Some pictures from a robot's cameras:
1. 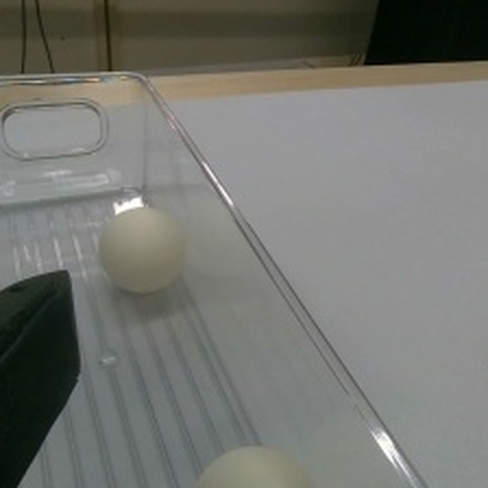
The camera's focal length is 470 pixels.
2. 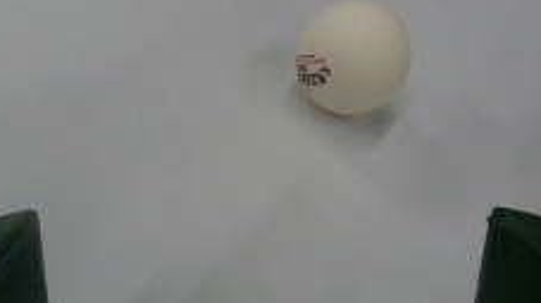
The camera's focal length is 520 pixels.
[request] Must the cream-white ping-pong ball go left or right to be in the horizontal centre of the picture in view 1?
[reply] right
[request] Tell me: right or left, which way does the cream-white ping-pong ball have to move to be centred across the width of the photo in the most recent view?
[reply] left
